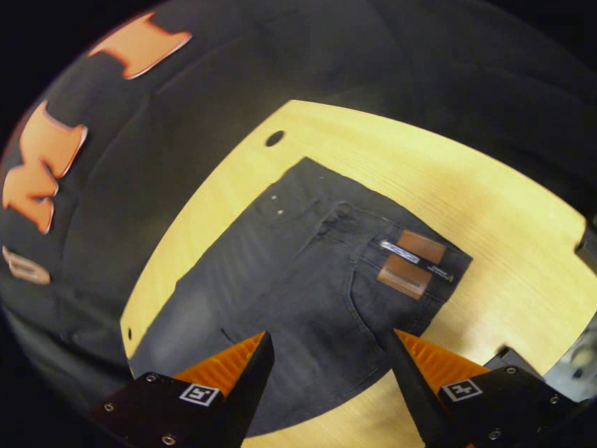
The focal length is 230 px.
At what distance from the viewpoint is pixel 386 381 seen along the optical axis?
0.159 meters

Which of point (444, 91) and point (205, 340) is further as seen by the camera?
point (444, 91)

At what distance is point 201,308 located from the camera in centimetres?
34.8

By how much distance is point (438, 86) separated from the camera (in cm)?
47.9

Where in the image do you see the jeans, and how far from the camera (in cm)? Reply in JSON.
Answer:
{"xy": [300, 293], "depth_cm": 25.1}

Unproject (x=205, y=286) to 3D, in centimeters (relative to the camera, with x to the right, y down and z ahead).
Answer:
(-16.6, 12.1, 36.4)

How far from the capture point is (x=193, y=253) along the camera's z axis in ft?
1.481

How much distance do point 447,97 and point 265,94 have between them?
1.863 ft

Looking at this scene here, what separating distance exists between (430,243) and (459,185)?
0.357 ft

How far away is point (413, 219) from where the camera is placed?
0.235 meters

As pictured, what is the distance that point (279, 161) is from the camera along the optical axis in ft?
1.385

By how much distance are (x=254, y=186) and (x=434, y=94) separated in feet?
2.137

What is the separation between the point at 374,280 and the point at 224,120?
1.743 feet

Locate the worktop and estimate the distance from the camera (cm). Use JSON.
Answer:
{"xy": [507, 214], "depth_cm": 17.2}

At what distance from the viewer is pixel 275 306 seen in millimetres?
264

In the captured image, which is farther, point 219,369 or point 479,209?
point 479,209

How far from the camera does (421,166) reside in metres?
0.260

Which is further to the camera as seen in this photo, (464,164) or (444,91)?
(444,91)

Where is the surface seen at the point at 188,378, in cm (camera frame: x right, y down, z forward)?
(-5.7, 8.1, 7.5)
